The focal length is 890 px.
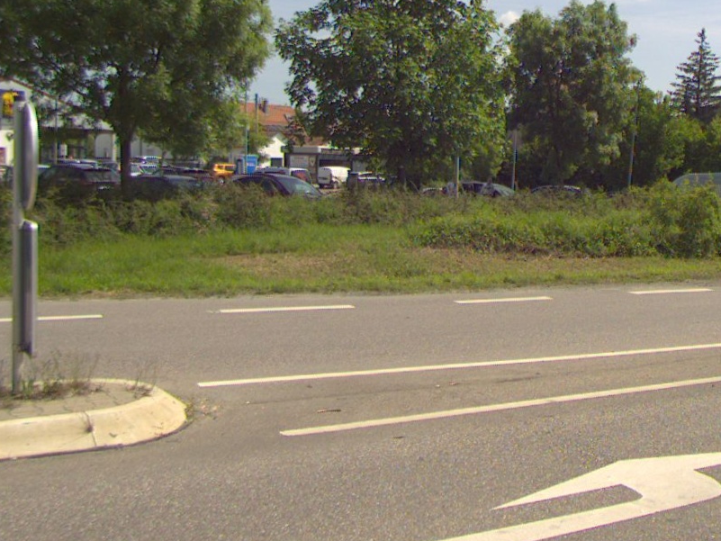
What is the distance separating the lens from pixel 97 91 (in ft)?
56.5

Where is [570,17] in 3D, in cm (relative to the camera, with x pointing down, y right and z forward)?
(-901, 777, 3177)

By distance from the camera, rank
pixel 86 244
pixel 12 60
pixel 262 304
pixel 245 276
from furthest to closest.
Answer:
pixel 12 60 > pixel 86 244 > pixel 245 276 > pixel 262 304

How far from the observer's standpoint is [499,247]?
60.7 ft

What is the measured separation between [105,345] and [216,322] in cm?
150

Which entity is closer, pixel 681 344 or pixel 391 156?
pixel 681 344

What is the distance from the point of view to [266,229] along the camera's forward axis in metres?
17.7

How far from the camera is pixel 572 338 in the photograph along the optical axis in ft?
28.1

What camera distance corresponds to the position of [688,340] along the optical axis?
857 centimetres

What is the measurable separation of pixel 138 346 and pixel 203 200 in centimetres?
983

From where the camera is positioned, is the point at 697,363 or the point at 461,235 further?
the point at 461,235

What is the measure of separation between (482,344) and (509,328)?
39.8 inches

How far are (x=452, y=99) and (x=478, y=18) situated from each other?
2260 mm

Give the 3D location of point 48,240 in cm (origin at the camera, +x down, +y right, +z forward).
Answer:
(-49, -511, 1517)

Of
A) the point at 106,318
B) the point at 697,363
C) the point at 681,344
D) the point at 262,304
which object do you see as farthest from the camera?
the point at 262,304

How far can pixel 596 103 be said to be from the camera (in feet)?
104

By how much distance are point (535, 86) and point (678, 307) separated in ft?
74.1

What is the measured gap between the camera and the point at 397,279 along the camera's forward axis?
1335 centimetres

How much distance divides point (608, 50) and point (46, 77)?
21608 mm

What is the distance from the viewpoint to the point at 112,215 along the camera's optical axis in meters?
16.6

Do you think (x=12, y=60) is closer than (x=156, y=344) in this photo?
No

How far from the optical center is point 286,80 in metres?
24.8

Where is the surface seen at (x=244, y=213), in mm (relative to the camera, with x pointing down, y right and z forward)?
(-1126, -2362, 18477)
